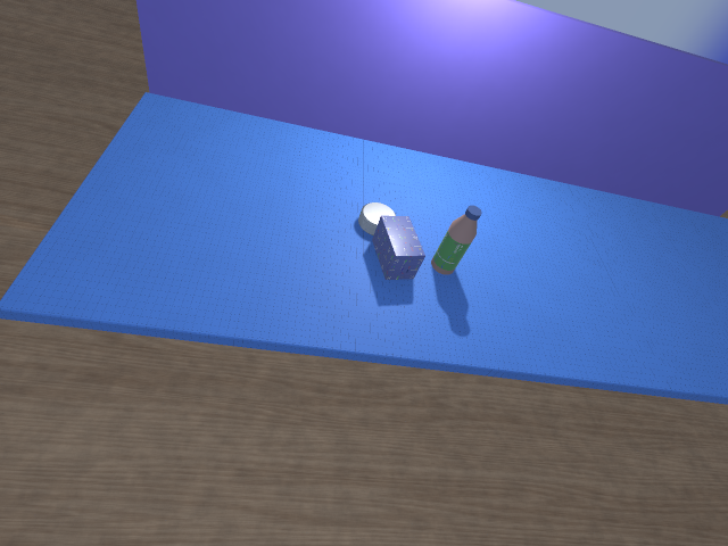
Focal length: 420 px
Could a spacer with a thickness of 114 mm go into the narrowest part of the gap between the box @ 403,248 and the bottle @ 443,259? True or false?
False
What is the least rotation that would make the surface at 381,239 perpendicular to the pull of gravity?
90 deg
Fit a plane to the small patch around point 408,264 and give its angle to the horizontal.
90 deg
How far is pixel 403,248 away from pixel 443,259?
114 mm
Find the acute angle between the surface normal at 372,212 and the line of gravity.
0 deg
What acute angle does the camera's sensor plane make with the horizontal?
42 deg
